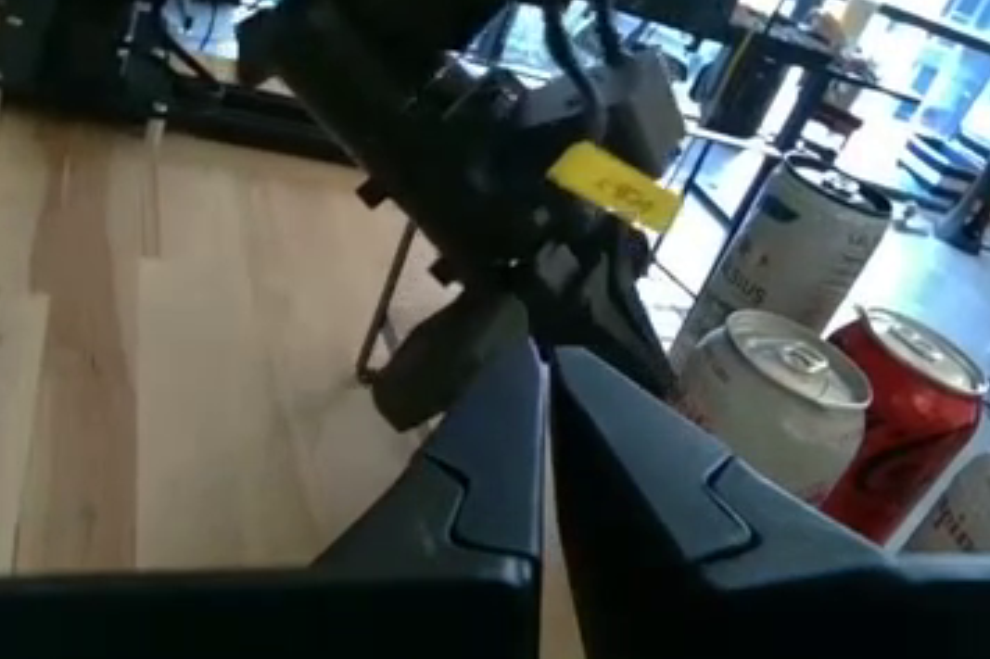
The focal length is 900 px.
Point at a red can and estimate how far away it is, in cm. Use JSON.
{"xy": [927, 385], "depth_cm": 34.2}
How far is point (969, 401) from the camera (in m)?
0.34
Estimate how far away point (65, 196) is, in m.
0.55
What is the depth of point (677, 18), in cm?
256.2
